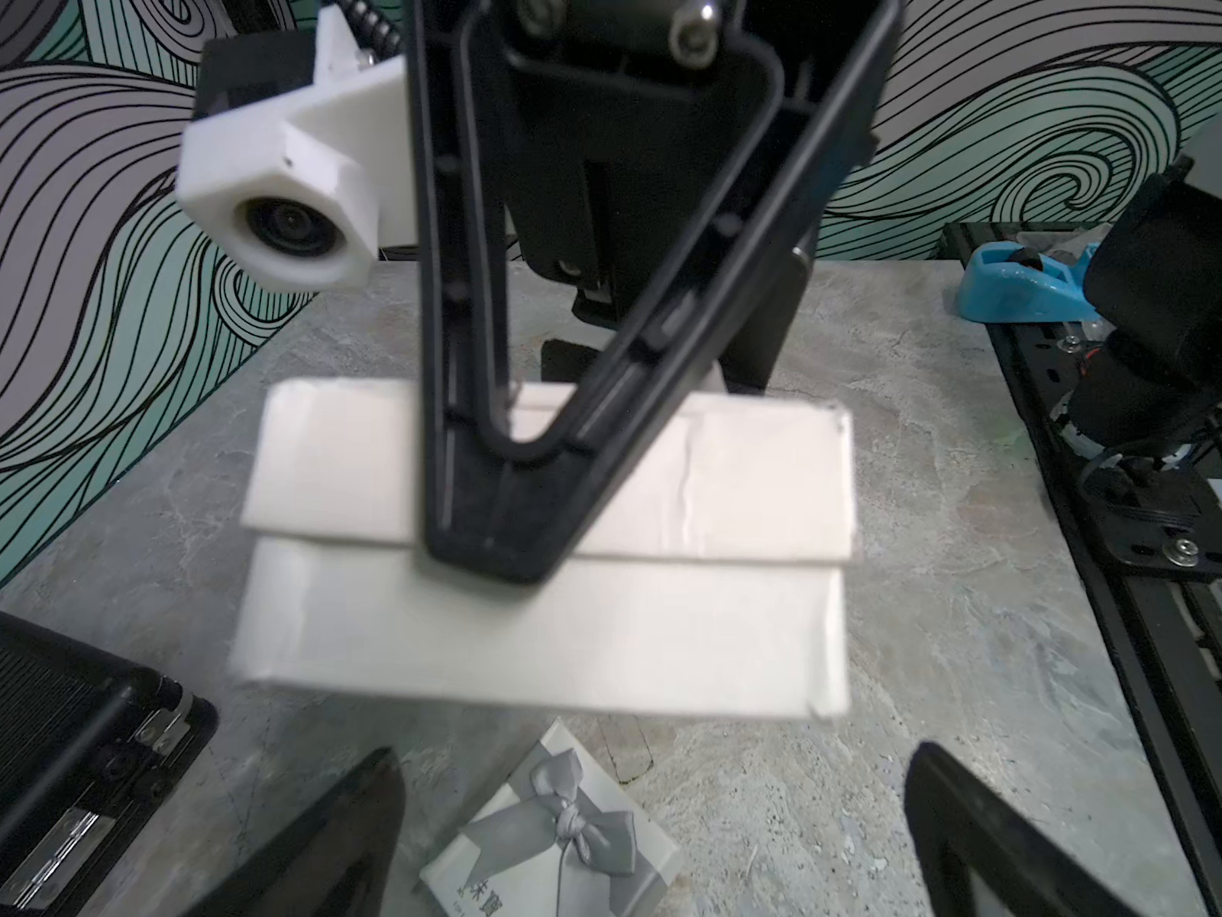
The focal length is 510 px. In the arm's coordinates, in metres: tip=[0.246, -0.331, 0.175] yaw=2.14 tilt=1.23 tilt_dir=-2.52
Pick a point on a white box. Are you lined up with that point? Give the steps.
White box: at (543, 636)
Where the gripper would land if it went straight down: (655, 758)
Error right in the picture ≈ -0.006 m
Error up in the picture ≈ -0.001 m
Picture right, in the arm's axes = (cos(yaw), sin(yaw)) = (cos(2.14), sin(2.14)) = (-0.539, 0.842)
Picture up, in the arm's axes = (-sin(yaw), cos(yaw)) = (-0.842, -0.539)
Move = error right × picture right + error up × picture up = -0.006 × (-0.539, 0.842) + (-0.001) × (-0.842, -0.539) = (0.004, -0.005) m
New position = tip + move = (0.246, -0.331) + (0.004, -0.005) = (0.250, -0.336) m
Distance to move = √(0.004² + (-0.005)²) = 0.006 m
Lined up (within 0.02 m)? 0.006 < 0.02, so yes
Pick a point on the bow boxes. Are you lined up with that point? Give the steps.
Bow boxes: at (558, 834)
Where the gripper would land if it went straight down: (655, 758)
Error right in the picture ≈ -0.056 m
Error up in the picture ≈ 0.012 m (as if seen from straight overhead; perspective puts the point's pixel below the landing spot)
Picture right, in the arm's axes = (cos(yaw), sin(yaw)) = (cos(2.14), sin(2.14)) = (-0.539, 0.842)
Picture up, in the arm's axes = (-sin(yaw), cos(yaw)) = (-0.842, -0.539)
Move = error right × picture right + error up × picture up = -0.056 × (-0.539, 0.842) + 0.012 × (-0.842, -0.539) = (0.020, -0.054) m
New position = tip + move = (0.246, -0.331) + (0.020, -0.054) = (0.266, -0.385) m
Distance to move = √(0.020² + (-0.054)²) = 0.058 m
Lined up (within 0.02 m)? 0.058 ≥ 0.02, so no
